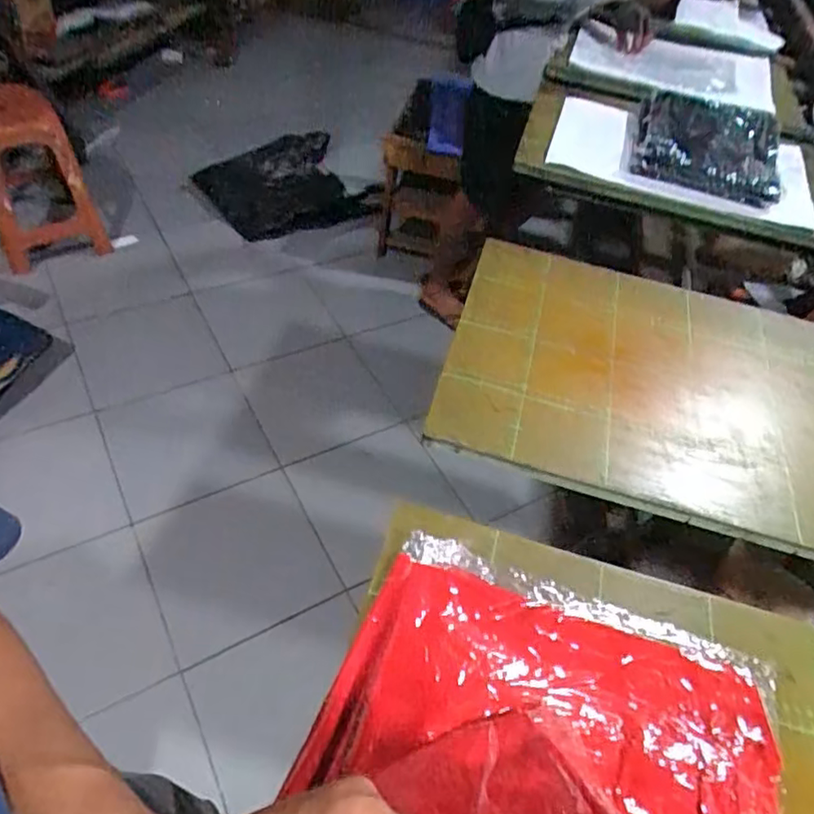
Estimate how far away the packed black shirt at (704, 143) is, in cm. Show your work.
Edge pixels: (632, 135), (779, 173)
True size ≈ 28.9 cm
Apparent size = √((779 − 632)² + (173 − 135)²) = 152 px
Focal length ≈ 610 px
Depth = focal length × true size ÷ apparent size = 610 × 28.9 ÷ 152 = 116.0 cm
